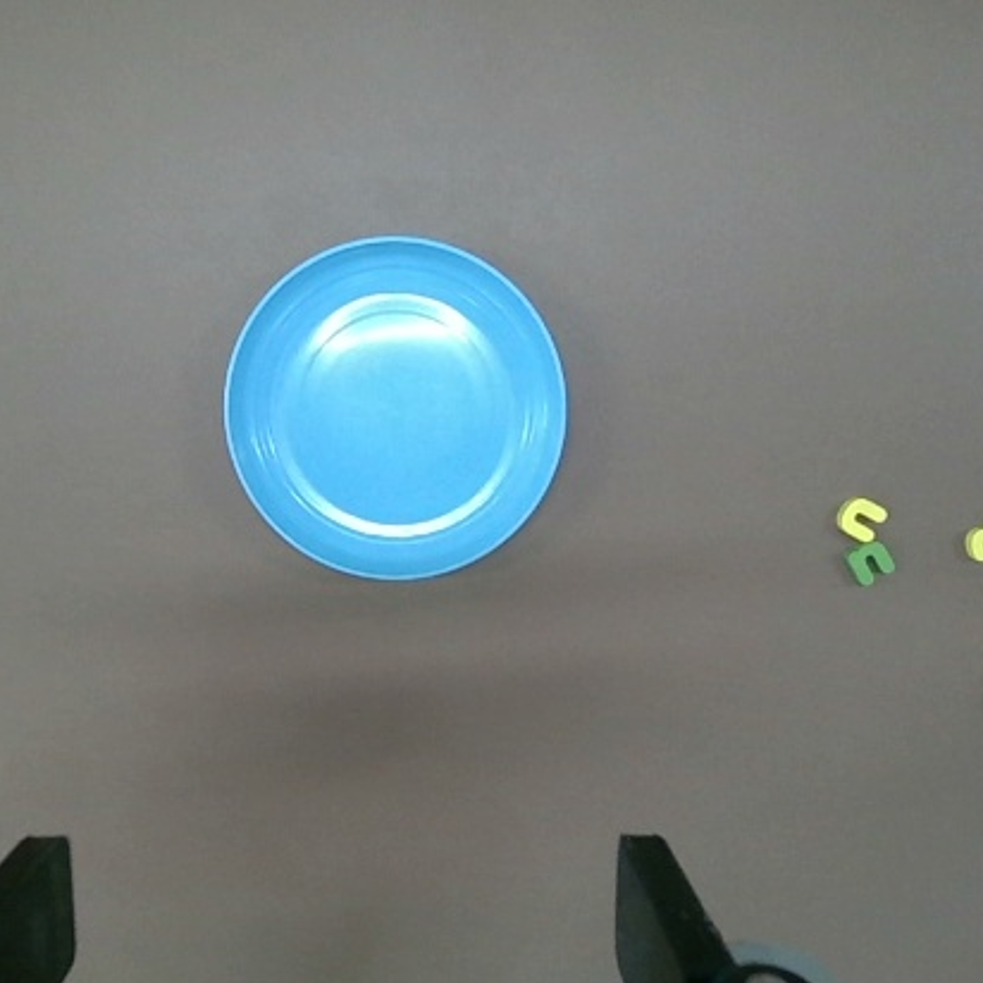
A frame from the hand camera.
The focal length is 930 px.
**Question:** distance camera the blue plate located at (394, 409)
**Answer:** 55.0 cm

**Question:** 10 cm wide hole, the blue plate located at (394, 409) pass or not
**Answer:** nope

